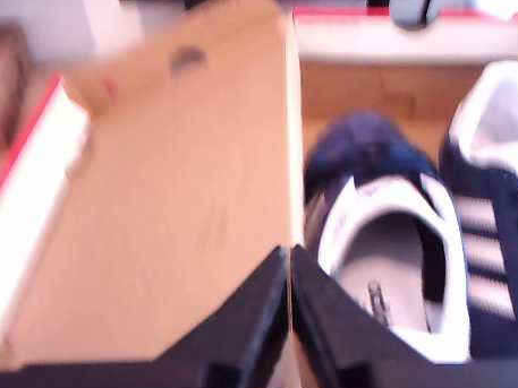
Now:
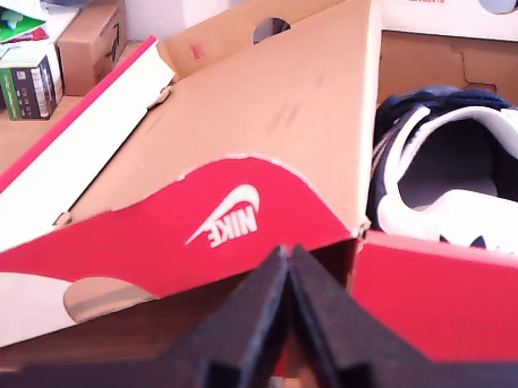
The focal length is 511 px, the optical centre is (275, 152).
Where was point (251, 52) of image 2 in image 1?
[169, 92]
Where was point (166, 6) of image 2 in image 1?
[68, 21]
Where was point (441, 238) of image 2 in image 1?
hidden
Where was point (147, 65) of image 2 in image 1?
[59, 113]
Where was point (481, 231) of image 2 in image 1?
hidden
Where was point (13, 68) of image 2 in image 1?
out of view
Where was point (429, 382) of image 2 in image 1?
on the gripper
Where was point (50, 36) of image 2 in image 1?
out of view
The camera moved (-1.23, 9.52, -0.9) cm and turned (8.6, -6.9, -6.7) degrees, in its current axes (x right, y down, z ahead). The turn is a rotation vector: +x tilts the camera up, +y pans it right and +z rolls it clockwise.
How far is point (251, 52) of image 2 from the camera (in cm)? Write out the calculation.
In image 1: (169, 92)
Lens distortion: small
Without the rotation = (169, 92) rotated by (-8.6, 6.9, 6.7) degrees = (236, 161)
Disparity in y = 161 - 52 = 109 px
Pixels from centre = 161 - 152 = 9 px
Depth = (focal length · move down - pixels from centre · move ahead) / disparity = (511 · 9.52 - 9 · (-0.9)) / 109 = (4864.72 - (-8.1)) / 109 = 4872.82 / 109 = 44.7 cm
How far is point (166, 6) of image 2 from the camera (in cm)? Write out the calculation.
In image 1: (68, 21)
Lens distortion: small
Without the rotation = (68, 21) rotated by (-8.6, 6.9, 6.7) degrees = (152, 86)
Disparity in y = 86 - 6 = 80 px
Pixels from centre = 86 - 152 = -66 px
Depth = (focal length · move down - pixels from centre · move ahead) / disparity = (511 · 9.52 - (-66) · (-0.9)) / 80 = (4864.72 - 59.4) / 80 = 4805.32 / 80 = 60.1 cm
